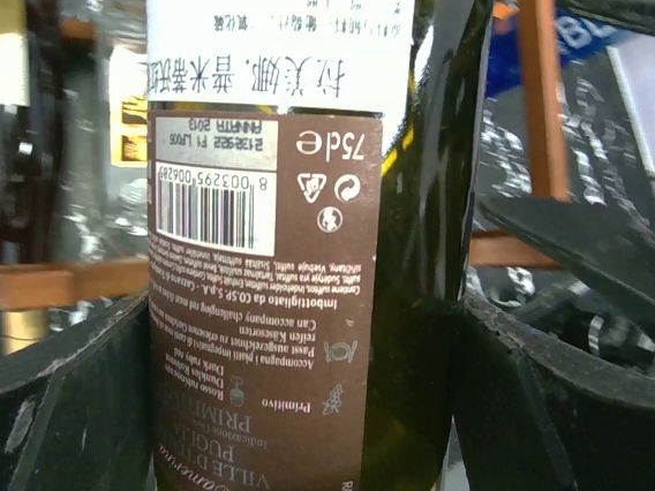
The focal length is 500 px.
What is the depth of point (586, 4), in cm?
16.3
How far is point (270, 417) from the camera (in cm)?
8.5
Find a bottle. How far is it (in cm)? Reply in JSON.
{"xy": [317, 47], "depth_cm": 7.6}
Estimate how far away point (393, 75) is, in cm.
8.0
